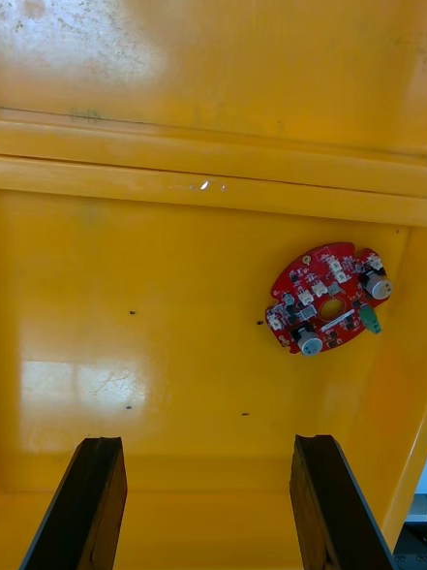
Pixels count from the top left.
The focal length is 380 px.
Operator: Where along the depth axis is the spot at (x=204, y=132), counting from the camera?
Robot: 9 in
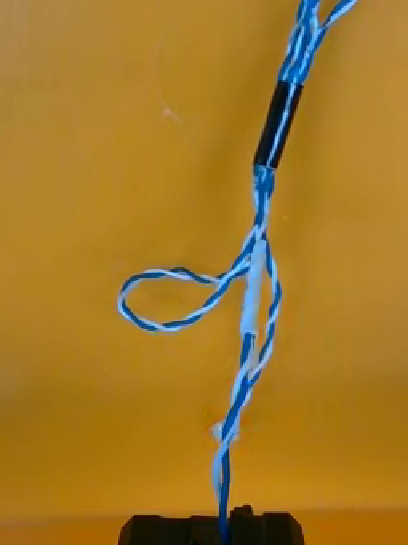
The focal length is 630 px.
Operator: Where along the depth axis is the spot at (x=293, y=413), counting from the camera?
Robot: 7 in
